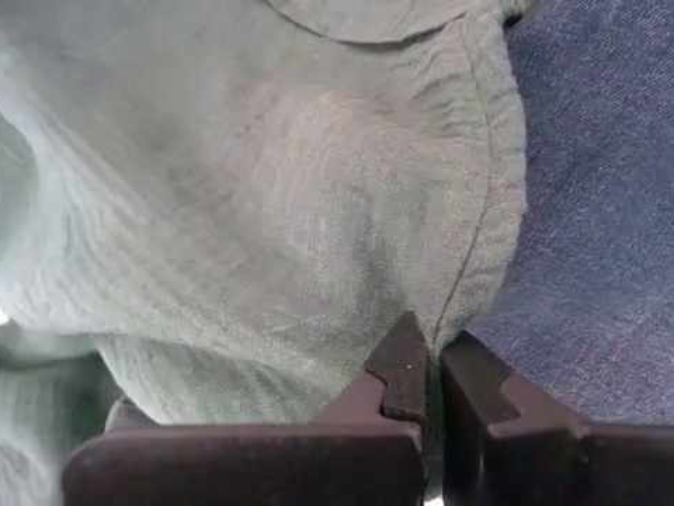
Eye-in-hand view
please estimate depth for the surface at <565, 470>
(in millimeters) 38
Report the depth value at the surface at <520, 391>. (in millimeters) 64
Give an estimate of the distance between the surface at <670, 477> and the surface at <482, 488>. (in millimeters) 33
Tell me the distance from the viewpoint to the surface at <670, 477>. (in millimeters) 31
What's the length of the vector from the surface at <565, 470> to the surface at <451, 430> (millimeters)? 38
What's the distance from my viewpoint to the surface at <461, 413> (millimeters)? 67
